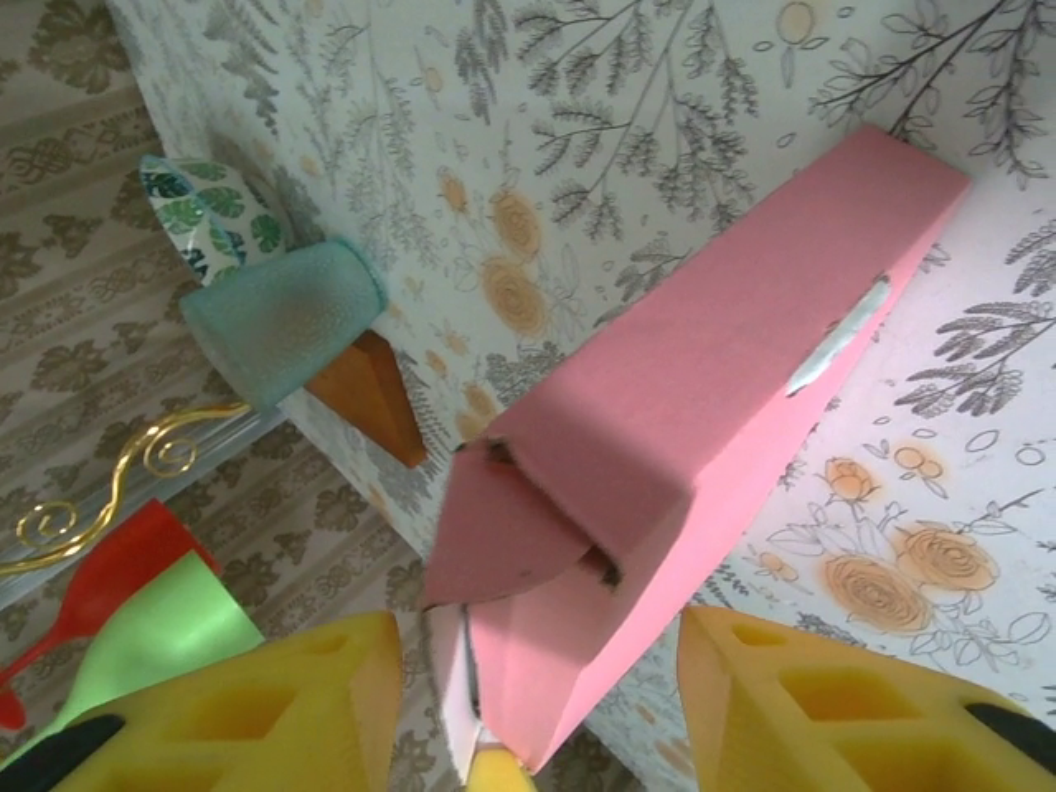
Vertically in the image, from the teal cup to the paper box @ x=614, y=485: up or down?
down
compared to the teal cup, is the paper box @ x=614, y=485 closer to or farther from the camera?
closer
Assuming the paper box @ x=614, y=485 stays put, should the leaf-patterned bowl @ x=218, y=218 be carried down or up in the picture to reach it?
down
